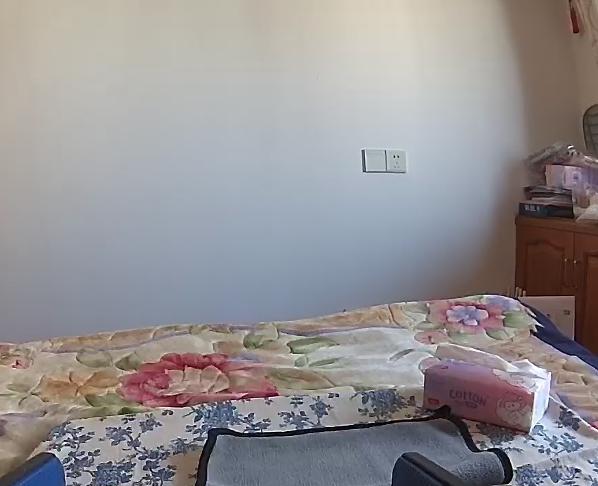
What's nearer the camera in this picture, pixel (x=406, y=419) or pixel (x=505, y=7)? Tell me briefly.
Pixel (x=406, y=419), I think.
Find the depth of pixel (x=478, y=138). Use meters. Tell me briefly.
Approximately 2.01 m.
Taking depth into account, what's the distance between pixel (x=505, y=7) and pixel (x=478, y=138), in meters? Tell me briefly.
Straight line: 0.66 m.
